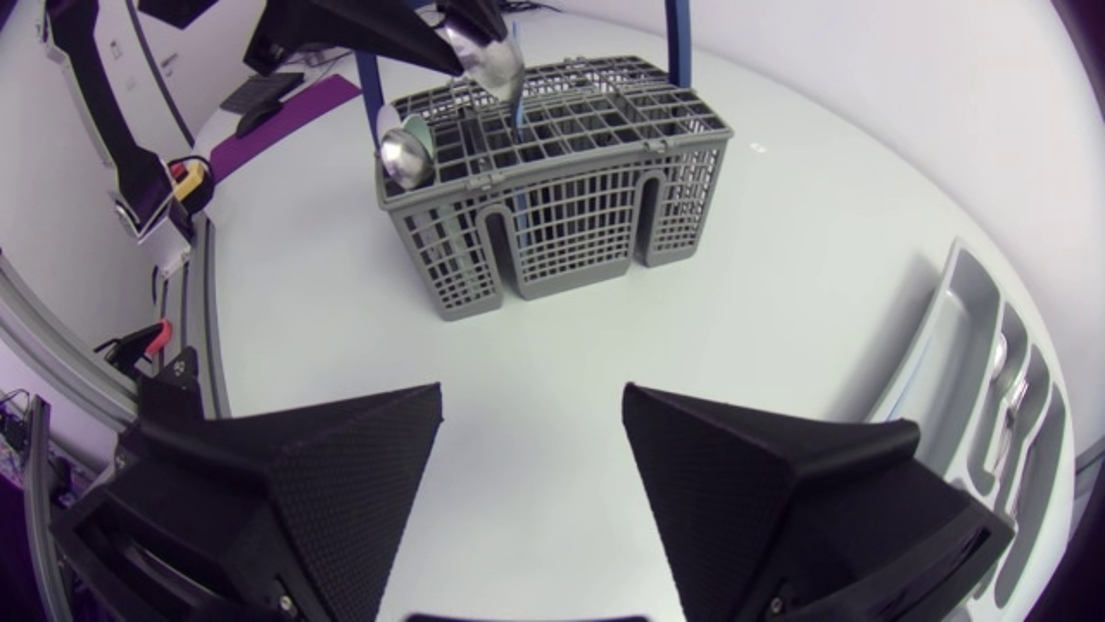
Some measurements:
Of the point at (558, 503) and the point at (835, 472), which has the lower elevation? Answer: point at (558, 503)
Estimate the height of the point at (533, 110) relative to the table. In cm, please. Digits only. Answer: 12.2
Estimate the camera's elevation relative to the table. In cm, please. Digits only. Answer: 23.9
